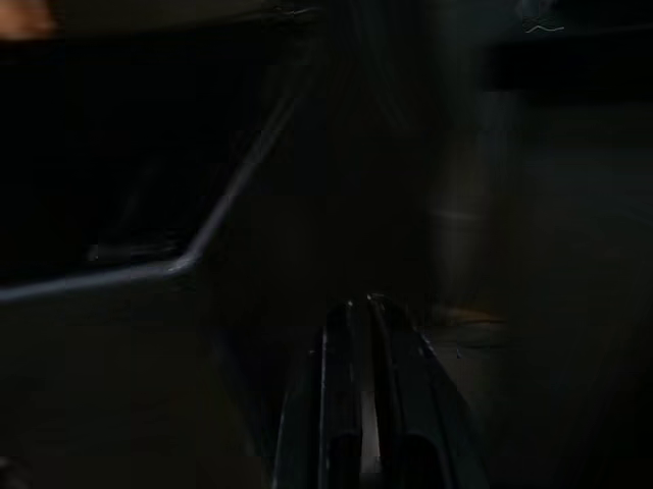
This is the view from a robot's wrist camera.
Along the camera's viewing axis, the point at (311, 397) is 0.07 m out.
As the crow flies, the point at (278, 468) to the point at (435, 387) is 0.03 m.
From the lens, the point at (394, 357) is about 0.08 m away.
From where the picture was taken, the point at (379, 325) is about 0.09 m away.
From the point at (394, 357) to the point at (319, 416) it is 0.02 m.
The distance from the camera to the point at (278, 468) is 0.06 m.
